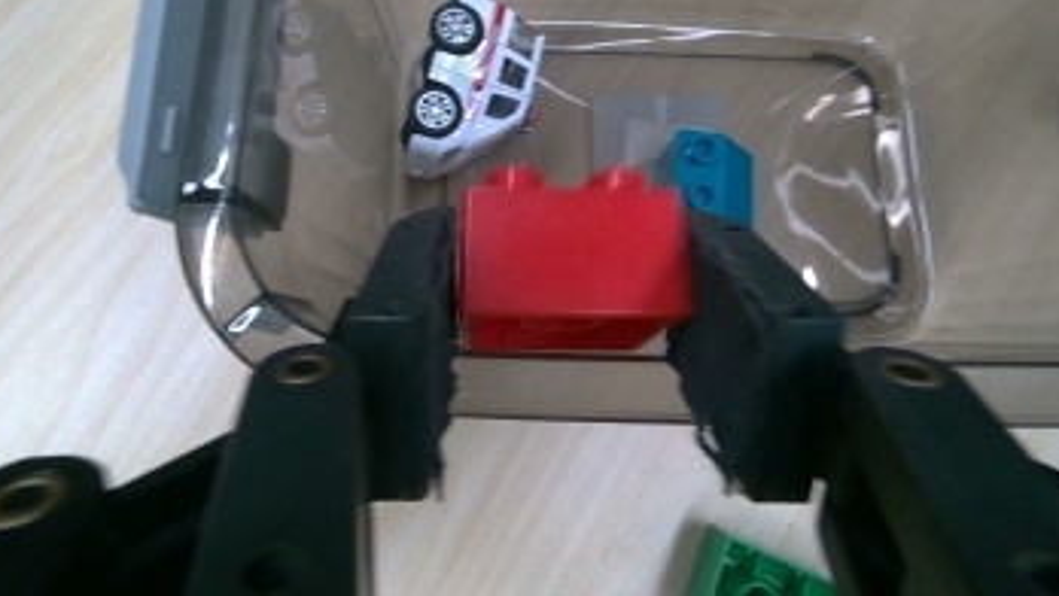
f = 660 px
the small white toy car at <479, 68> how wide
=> 0.038 m
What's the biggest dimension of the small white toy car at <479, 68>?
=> 0.056 m
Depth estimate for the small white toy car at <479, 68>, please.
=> 0.212 m
